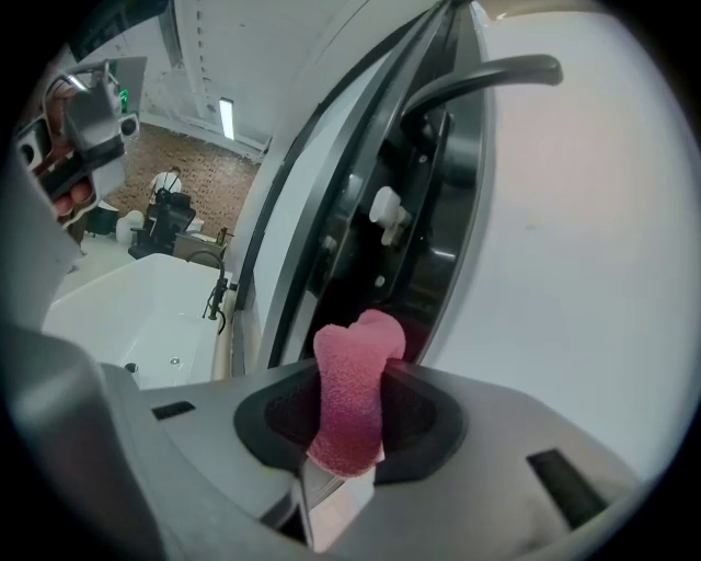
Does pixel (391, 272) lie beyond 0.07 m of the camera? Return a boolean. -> true
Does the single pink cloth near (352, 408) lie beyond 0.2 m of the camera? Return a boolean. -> false
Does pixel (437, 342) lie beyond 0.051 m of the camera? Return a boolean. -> true
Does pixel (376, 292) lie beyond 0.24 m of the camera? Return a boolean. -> false
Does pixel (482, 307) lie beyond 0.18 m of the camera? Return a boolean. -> false
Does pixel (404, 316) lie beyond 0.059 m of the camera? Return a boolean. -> true
